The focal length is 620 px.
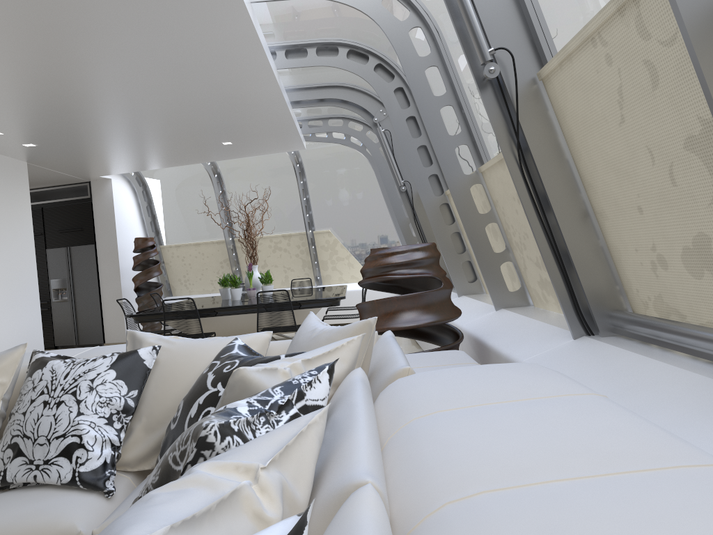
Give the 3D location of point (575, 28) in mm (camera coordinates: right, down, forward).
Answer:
(847, -926, 2390)

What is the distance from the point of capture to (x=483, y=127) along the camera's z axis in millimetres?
4093

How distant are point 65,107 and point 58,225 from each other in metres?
5.50

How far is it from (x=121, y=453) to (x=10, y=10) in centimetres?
308

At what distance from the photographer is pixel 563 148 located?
2.74 metres

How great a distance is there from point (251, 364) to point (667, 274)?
155 cm

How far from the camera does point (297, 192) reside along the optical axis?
11.0 metres

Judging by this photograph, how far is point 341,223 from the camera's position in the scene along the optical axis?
1102 centimetres

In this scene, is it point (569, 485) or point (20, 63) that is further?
point (20, 63)

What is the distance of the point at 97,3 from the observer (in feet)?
12.7

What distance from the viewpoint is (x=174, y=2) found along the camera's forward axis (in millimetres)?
3939

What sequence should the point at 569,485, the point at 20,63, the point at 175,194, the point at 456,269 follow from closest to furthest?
the point at 569,485 < the point at 20,63 < the point at 456,269 < the point at 175,194

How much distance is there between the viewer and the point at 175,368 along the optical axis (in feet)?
7.70

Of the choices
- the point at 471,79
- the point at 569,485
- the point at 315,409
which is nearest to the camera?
the point at 569,485

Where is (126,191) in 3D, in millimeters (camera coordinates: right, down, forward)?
(-4127, -1368, 11075)

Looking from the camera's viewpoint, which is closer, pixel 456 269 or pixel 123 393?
pixel 123 393

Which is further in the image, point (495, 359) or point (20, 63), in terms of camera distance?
point (20, 63)

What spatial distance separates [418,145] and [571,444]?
16.8ft

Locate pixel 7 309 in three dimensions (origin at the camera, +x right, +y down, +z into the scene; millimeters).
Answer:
(-4438, 535, 7847)

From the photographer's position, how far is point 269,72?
5546 mm

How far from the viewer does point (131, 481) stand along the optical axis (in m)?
2.24

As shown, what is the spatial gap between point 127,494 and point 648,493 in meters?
1.87

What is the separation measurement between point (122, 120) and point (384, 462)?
6466mm
